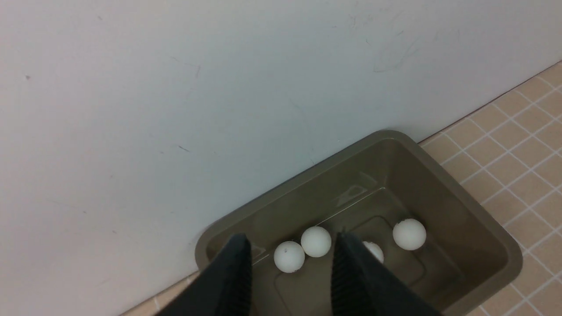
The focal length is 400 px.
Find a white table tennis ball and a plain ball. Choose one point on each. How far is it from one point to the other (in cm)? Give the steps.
White table tennis ball: at (290, 253), depth ≈ 50.4 cm
Plain ball: at (315, 238), depth ≈ 51.0 cm
Offset across the image ≈ 3.7 cm
Depth offset = 51.0 − 50.4 = 0.6 cm
Total distance = √(offset across the image² + depth offset²) = √(3.7² + 0.6²) = 3.7 cm
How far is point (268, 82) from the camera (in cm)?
37.0
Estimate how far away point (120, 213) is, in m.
0.39
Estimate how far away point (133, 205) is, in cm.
39.4
